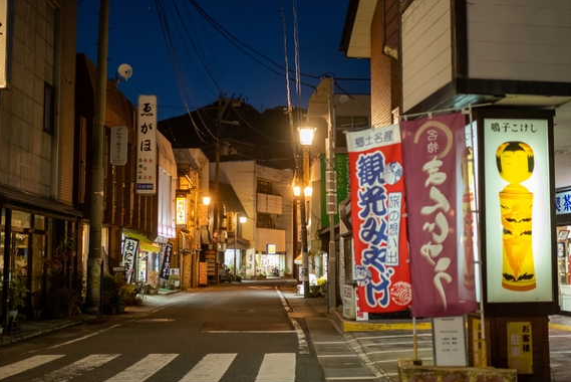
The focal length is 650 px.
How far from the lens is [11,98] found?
59.3ft

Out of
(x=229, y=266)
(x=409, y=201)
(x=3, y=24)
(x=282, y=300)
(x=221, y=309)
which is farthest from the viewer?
(x=229, y=266)

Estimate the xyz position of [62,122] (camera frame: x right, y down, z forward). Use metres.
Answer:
(-7.73, -2.38, 22.41)

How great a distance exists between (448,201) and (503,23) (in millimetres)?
2400

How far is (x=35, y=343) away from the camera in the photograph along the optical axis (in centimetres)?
1492

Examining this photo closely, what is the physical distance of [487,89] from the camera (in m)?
7.82

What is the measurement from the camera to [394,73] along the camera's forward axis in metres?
18.4

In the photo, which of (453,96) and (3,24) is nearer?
(453,96)

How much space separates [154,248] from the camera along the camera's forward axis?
1453 inches

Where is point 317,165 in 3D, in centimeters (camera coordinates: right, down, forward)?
(176, -140, 3566)

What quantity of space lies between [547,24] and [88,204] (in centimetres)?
2150

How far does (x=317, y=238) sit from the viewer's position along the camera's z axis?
34.0m

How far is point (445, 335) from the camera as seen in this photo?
7568 mm

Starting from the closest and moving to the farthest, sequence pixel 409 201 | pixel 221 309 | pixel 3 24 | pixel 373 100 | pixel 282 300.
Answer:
1. pixel 409 201
2. pixel 3 24
3. pixel 373 100
4. pixel 221 309
5. pixel 282 300

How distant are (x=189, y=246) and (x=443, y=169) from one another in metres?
43.6

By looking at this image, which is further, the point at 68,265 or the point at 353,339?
the point at 68,265

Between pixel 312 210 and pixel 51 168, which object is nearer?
pixel 51 168

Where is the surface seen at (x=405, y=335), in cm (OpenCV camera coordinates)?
(287, 344, 1549)

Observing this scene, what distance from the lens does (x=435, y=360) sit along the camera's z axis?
25.0 ft

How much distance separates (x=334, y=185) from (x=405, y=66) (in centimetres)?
1048

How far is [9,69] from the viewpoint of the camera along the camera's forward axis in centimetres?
1501

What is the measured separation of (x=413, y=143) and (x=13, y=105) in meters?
14.3

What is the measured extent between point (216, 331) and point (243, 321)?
121 inches
